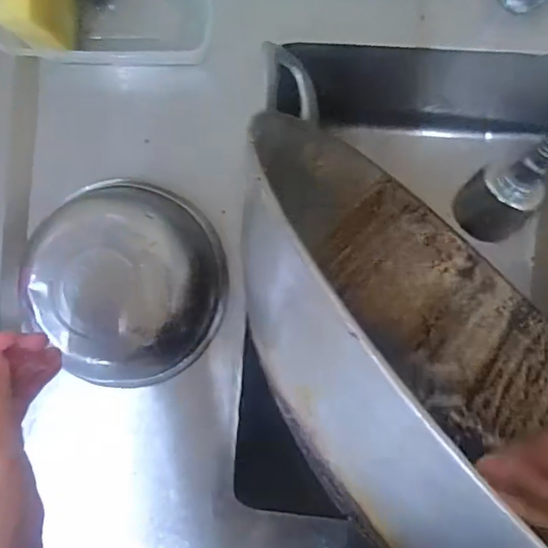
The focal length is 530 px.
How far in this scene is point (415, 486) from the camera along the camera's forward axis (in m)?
0.245

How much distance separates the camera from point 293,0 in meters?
0.509

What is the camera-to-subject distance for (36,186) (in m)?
0.516

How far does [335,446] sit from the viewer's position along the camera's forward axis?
0.295 m

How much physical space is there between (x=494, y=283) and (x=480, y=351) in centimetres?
9.4

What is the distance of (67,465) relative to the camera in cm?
80.6

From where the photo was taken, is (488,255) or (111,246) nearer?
(111,246)

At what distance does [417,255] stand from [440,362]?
0.137 meters

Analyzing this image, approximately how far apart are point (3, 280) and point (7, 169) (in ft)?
0.353

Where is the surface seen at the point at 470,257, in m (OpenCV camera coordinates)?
(0.259, -0.023, 0.712)

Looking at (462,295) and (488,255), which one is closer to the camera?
(462,295)

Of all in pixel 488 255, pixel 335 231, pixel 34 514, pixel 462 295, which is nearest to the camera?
pixel 34 514

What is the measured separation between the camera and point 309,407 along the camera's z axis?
307 millimetres

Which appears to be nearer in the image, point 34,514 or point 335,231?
point 34,514

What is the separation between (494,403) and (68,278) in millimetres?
502

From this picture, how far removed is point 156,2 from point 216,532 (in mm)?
522

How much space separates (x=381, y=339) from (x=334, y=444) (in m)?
0.358

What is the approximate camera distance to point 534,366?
2.178 ft

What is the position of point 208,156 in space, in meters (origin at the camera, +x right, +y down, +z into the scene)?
(-0.066, -0.119, 0.530)

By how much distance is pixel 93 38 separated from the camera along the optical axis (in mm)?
506

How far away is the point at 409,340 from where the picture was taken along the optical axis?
662mm

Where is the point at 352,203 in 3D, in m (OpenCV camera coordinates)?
(0.093, -0.085, 0.633)

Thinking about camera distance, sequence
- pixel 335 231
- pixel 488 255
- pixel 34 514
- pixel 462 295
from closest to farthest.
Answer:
pixel 34 514 → pixel 335 231 → pixel 462 295 → pixel 488 255
